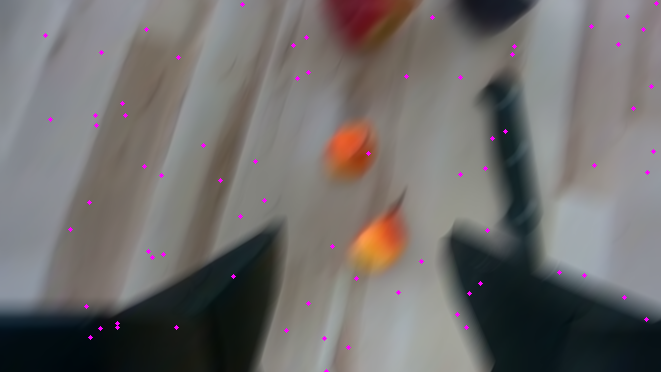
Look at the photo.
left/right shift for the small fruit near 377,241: Right by 1.5 cm.
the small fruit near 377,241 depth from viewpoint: 19.4 cm.
